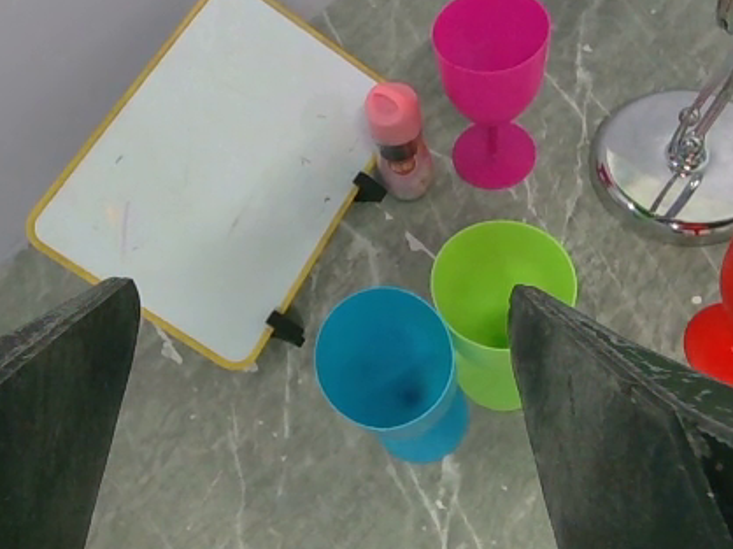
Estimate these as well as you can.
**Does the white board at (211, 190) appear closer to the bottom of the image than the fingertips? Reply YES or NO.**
NO

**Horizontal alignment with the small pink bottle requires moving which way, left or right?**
right

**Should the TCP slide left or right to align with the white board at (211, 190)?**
left

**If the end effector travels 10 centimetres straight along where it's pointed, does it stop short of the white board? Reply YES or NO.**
YES

